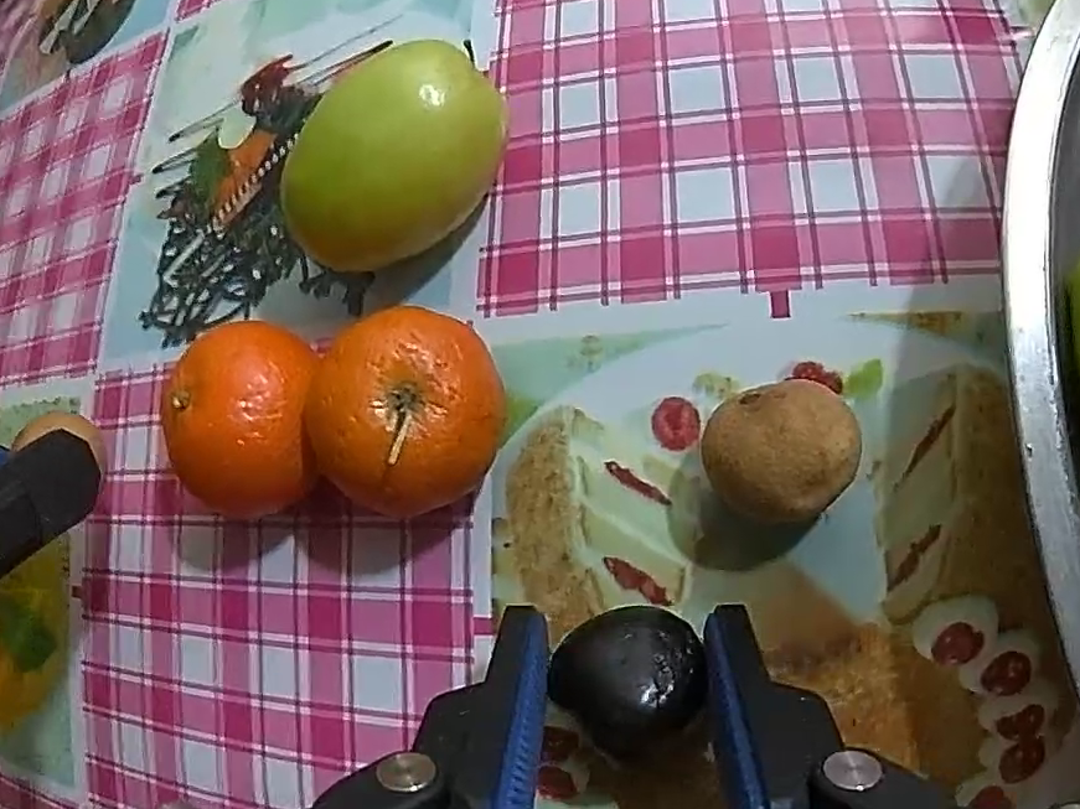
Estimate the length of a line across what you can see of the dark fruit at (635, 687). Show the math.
Physical span ≈ 2.3 cm
Edge pixels: (595, 614), (664, 740)
Span in the image = √((664 − 595)² + (740 − 614)²) = 144 px
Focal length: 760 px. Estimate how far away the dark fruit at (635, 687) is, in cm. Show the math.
Depth = focal length × physical span / span in the image = 760 × 2.3 / 144 = 12.1 cm
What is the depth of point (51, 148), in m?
0.21
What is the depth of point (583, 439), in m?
0.15
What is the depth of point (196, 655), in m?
0.16
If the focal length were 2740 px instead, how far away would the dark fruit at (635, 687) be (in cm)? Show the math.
Depth = focal length × physical span / span in the image = 2740 × 2.3 / 144 = 43.8 cm
